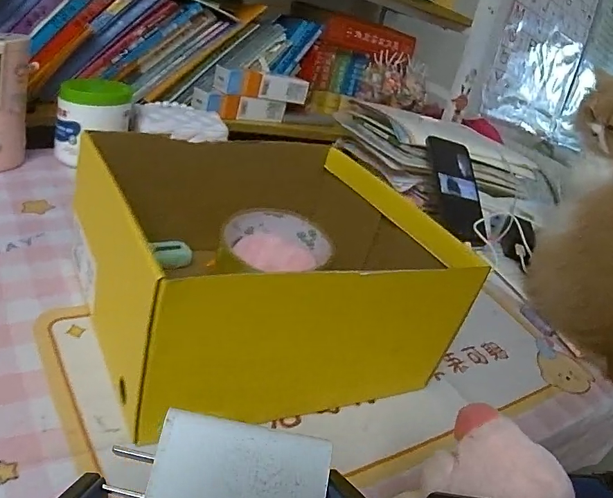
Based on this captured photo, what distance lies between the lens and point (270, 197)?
486 millimetres

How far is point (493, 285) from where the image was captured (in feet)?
2.089

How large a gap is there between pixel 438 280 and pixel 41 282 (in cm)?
29.7

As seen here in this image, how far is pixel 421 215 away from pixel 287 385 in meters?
0.178

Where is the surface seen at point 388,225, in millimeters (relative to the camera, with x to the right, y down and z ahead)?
(69, -21, 433)

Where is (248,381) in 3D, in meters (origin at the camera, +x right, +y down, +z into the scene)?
(-0.032, 0.075, 0.285)

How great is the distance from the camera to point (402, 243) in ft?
1.374

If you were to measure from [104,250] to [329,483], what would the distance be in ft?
0.760

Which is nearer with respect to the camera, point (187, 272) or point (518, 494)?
point (518, 494)

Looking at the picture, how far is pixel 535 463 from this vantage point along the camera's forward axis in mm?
183

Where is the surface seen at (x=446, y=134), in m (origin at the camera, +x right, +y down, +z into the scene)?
(0.221, -0.184, 0.782)

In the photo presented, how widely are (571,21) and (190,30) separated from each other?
1398mm

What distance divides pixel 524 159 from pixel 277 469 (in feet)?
2.822

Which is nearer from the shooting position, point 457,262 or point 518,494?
point 518,494

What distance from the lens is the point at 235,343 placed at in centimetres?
26.2

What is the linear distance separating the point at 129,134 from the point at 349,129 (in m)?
0.520

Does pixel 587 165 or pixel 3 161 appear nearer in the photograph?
pixel 3 161

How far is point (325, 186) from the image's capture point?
50.5 centimetres

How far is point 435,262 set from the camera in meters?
0.389

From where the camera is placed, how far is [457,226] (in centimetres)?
68.5

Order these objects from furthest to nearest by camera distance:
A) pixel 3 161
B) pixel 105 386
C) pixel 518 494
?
pixel 3 161 → pixel 105 386 → pixel 518 494

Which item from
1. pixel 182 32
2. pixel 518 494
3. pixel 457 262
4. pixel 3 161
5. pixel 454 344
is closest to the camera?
pixel 518 494

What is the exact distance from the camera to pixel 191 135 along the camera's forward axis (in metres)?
0.661
